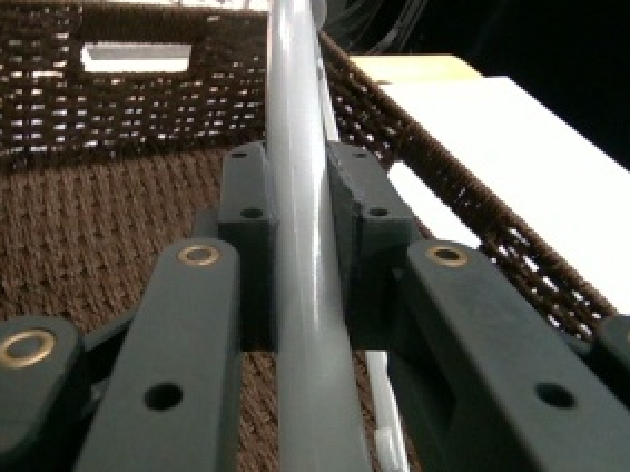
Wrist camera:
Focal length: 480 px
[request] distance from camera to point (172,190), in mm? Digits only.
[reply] 358
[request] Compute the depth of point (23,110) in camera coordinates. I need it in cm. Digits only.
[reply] 30
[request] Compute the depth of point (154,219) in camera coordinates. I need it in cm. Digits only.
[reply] 33
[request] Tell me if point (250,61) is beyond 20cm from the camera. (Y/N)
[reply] Y
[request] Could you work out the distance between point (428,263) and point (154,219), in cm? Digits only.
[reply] 28
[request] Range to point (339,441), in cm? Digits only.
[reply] 8
